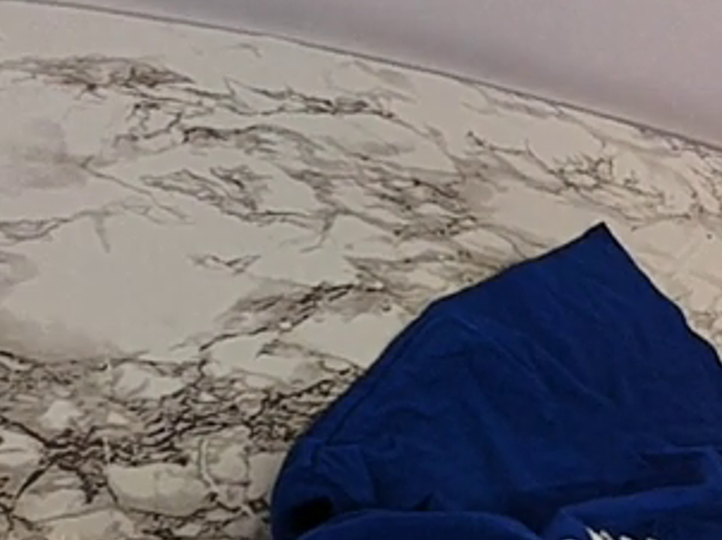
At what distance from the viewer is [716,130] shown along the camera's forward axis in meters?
0.80

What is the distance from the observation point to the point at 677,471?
39.6 centimetres

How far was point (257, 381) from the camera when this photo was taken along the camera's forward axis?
1.150ft

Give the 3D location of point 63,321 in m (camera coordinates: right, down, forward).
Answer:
(-0.127, 0.020, 0.330)

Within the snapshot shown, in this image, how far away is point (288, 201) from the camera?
441 millimetres

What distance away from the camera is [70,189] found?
1.252 ft

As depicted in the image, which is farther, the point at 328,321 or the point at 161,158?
the point at 161,158

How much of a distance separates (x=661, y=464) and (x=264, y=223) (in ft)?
0.81

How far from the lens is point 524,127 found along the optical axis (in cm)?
61.8

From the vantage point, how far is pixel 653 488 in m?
0.39

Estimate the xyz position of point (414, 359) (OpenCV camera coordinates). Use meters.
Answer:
(0.026, 0.043, 0.383)

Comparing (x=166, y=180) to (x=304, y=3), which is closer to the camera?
(x=166, y=180)

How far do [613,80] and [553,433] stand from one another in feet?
1.43

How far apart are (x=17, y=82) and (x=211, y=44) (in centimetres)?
14.2

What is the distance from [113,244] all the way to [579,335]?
0.871 feet

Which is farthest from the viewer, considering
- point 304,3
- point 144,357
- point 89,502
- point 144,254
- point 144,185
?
point 304,3

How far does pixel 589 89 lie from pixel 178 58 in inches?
15.45

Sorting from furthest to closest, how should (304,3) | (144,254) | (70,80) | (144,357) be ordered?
(304,3), (70,80), (144,254), (144,357)

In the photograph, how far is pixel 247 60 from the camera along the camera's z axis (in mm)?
518

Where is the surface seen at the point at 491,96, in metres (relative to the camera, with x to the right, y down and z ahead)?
(0.101, -0.139, 0.628)

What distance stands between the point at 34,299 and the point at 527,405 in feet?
0.79

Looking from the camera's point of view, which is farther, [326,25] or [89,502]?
[326,25]

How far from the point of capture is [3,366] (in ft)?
0.99
